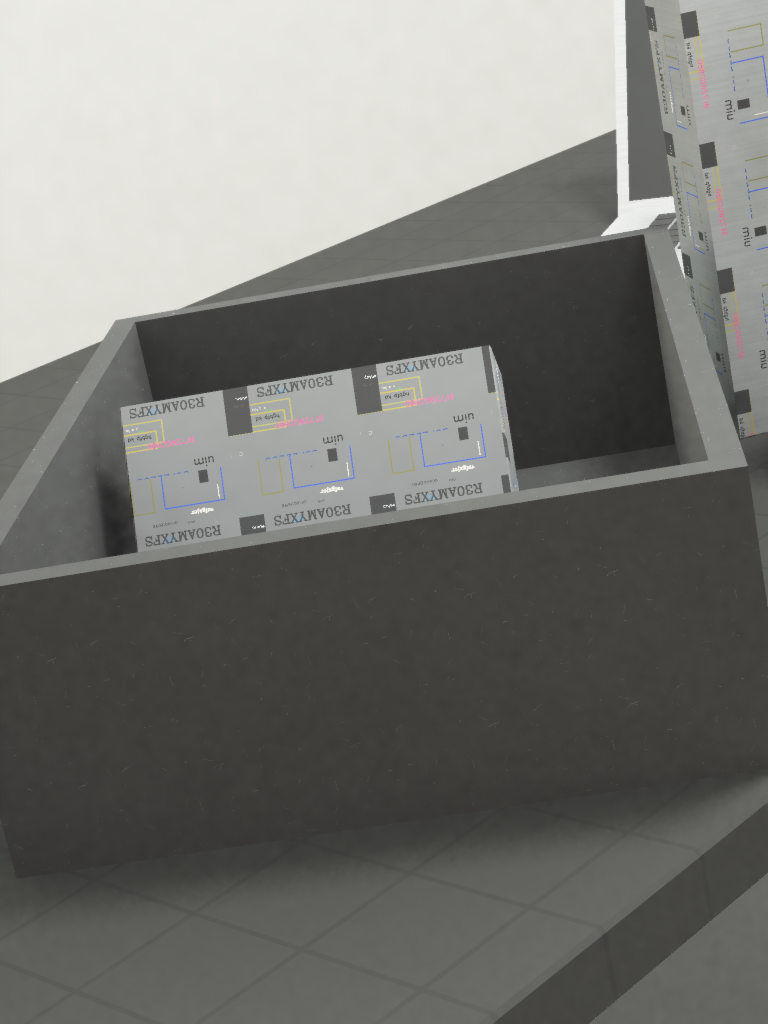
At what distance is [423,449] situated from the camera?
3.289ft

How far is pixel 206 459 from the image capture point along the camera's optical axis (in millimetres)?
1015

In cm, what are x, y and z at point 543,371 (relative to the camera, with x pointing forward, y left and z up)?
(117.5, -8.5, 7.5)

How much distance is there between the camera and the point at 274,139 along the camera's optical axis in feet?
12.94

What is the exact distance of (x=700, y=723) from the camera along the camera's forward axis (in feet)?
2.68

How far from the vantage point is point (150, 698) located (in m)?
0.82

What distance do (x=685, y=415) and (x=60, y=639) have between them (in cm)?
30.3

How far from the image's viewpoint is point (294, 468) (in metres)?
1.01

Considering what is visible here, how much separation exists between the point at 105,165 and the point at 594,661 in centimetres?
299.2

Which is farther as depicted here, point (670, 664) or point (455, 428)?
point (455, 428)

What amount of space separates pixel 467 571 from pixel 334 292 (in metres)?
0.39

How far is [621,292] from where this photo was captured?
1.16 meters

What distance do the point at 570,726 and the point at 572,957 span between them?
115mm

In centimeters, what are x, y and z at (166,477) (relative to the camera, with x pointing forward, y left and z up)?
(101.6, 10.1, 1.6)

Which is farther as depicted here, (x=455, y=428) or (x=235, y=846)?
(x=455, y=428)

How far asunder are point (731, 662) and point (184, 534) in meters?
0.30

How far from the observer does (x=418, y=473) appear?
3.284 ft

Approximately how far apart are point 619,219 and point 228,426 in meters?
0.73

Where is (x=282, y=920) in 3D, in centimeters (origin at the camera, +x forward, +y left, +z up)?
(78.3, 3.6, -14.6)

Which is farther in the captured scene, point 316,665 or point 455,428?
point 455,428

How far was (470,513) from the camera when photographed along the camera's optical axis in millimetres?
793
